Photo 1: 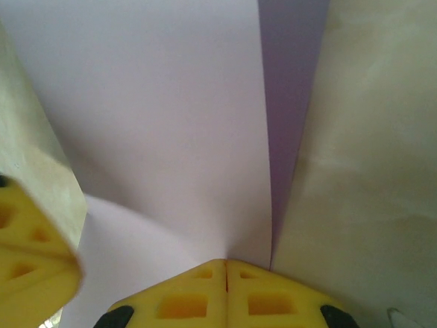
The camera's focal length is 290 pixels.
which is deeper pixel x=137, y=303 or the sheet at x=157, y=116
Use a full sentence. Of pixel x=137, y=303 and the sheet at x=157, y=116, the one sitting further away is the sheet at x=157, y=116.
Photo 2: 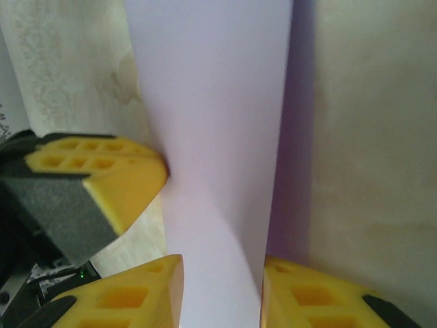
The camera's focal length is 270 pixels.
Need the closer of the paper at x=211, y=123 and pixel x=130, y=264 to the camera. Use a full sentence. For the paper at x=211, y=123 versus pixel x=130, y=264, closer to the camera is the paper at x=211, y=123.
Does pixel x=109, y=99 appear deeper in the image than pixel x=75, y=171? Yes.
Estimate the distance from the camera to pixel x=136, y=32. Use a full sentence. The range from the camera to pixel x=136, y=32 is 134mm.
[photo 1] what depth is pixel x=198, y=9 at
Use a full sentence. The estimated depth of pixel x=198, y=9 from the camera is 74mm.
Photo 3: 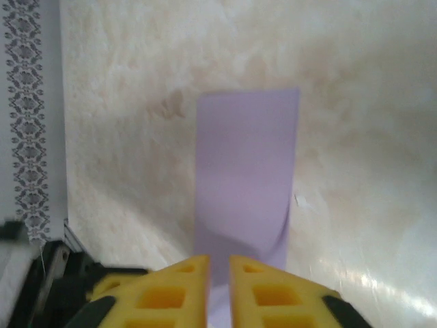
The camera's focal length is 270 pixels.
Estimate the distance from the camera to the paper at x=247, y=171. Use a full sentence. From the look of it, the paper at x=247, y=171 is 190mm from the camera.
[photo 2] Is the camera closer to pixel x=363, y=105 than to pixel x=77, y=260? Yes.
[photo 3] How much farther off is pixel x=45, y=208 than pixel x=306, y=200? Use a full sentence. With pixel x=306, y=200 set to zero depth, pixel x=45, y=208 sits at 543mm.
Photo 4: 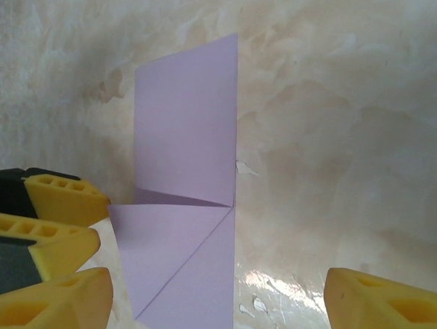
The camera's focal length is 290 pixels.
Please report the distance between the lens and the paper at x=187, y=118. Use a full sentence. In camera coordinates, the paper at x=187, y=118 has a depth of 190mm.
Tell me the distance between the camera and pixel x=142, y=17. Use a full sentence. Looking through the camera, pixel x=142, y=17 is about 227mm away.
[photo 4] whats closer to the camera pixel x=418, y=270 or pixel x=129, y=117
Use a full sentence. Looking at pixel x=418, y=270 and pixel x=129, y=117, what sits nearer the lens is pixel x=418, y=270.
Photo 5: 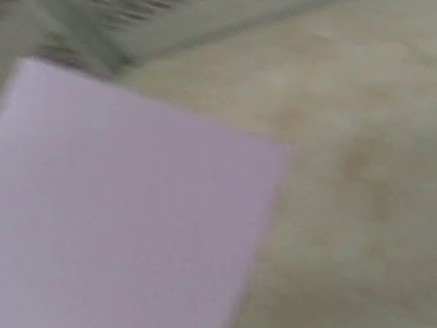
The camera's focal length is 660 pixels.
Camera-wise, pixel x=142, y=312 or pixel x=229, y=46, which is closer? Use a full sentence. Out of pixel x=142, y=312 and pixel x=229, y=46, closest to the camera is pixel x=142, y=312.
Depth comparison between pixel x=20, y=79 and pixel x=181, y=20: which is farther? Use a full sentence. Comparing pixel x=181, y=20 and pixel x=20, y=79, the more distant object is pixel x=181, y=20.
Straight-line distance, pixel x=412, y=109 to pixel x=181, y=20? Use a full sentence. Taking depth into account, pixel x=412, y=109 and pixel x=181, y=20 are 455mm apart.
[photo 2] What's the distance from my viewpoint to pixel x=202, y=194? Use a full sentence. The depth of pixel x=202, y=194 is 128mm.
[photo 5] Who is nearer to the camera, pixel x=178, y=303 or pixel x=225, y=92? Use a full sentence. Checking pixel x=178, y=303 against pixel x=225, y=92, the one with less depth is pixel x=178, y=303.
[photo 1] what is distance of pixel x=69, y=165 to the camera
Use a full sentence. The photo places pixel x=69, y=165 at a depth of 148mm.
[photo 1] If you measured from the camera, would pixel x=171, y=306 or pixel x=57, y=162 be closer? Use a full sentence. Between pixel x=171, y=306 and pixel x=57, y=162, the one closer to the camera is pixel x=171, y=306.
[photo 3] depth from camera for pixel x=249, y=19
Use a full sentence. The distance between the camera and pixel x=249, y=19 comes out to 178mm.
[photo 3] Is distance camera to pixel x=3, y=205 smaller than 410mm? No.
